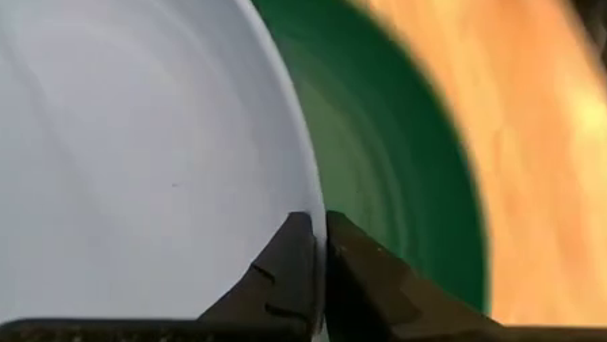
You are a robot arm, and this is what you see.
How far into the scene is the surface at column 176, row 236, counting from the camera? In centimetres, please. Number only.
=> 13.7
How far into the scene is the surface at column 65, row 14, counting from the camera? In centimetres, please. Number only.
=> 13.7
How far into the scene is the surface at column 106, row 196, counting from the camera? In centimetres, please. Number only.
=> 14.4
How far into the scene is the surface at column 258, row 312, counting from the camera? In centimetres, please. Number only.
=> 6.1
How far into the scene is the surface at column 556, row 215, counting from the camera? In centimetres, please. Number only.
=> 19.4
How far into the scene is the surface at column 534, row 147, counting from the camera? In centimetres, please. Number only.
=> 20.3
So how far is the surface at column 258, row 312 from the surface at column 178, row 213? In centimetres, please. Number only.
=> 8.3
how far is it the surface at column 534, row 147 to the surface at column 106, row 196
In centimetres, please. Number only.
=> 18.0
